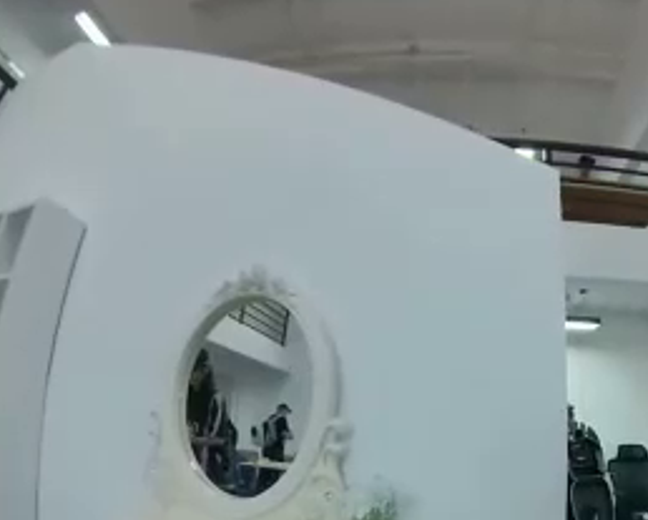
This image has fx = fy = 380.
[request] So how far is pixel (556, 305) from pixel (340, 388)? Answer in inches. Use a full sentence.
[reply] The 3D distance between pixel (556, 305) and pixel (340, 388) comes to 26.7 inches.
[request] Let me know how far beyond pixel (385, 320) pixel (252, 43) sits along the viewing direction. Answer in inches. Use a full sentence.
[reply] The camera's distance to pixel (252, 43) is greater than its distance to pixel (385, 320) by 172.0 inches.
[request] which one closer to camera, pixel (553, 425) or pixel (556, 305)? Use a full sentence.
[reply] Between pixel (553, 425) and pixel (556, 305), the lens is nearest to pixel (553, 425).
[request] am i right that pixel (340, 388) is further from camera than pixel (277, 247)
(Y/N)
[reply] N
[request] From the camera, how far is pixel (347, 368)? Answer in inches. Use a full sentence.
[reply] In this image, the depth of pixel (347, 368) is roughly 41.0 inches.
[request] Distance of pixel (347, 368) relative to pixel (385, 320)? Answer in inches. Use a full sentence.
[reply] The distance separating pixel (385, 320) and pixel (347, 368) is roughly 6.8 inches.
